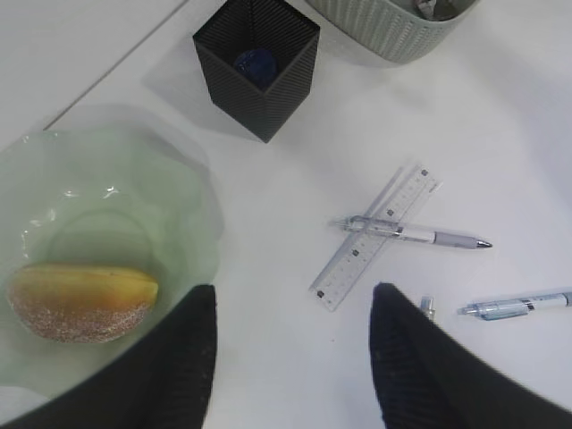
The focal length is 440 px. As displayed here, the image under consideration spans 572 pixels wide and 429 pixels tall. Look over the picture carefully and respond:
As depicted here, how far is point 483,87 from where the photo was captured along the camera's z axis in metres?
0.457

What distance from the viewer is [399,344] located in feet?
0.308

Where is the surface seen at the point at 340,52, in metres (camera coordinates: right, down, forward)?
(0.055, -0.154, 0.459)

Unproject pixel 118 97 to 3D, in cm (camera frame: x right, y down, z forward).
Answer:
(-16.6, -10.1, 43.7)

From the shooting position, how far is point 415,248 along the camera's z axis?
417 mm

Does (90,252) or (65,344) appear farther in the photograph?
(90,252)

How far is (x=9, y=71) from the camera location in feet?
1.431

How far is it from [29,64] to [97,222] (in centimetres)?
17.8

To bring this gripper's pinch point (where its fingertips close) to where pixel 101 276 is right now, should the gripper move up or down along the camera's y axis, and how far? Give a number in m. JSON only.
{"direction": "down", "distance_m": 0.028}

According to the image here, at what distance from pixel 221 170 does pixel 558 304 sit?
33.5cm

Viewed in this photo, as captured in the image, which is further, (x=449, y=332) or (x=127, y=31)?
(x=127, y=31)

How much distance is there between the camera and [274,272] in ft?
1.333

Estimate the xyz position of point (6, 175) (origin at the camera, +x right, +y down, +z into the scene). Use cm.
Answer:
(-23.4, -2.0, 37.1)

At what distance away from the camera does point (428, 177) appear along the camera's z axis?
1.419 feet

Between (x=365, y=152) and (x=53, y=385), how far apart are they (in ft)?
1.090

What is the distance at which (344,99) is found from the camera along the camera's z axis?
44.8cm

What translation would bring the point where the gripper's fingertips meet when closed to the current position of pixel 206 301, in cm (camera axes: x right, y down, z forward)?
(-2.1, -0.8, -1.6)

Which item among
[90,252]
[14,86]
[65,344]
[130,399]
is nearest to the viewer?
[130,399]

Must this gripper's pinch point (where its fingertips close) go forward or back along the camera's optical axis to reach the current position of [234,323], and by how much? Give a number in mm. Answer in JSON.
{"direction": "forward", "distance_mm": 274}

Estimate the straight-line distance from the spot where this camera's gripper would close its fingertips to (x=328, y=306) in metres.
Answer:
0.291

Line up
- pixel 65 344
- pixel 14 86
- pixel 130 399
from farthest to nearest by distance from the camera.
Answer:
pixel 14 86 → pixel 65 344 → pixel 130 399

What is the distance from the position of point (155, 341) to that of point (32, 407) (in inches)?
14.67

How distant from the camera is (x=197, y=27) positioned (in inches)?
18.05

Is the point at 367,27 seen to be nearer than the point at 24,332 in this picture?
No

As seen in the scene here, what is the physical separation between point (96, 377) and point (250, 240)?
33.6 cm

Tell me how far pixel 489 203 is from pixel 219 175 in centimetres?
26.3

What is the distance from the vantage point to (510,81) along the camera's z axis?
1.509 ft
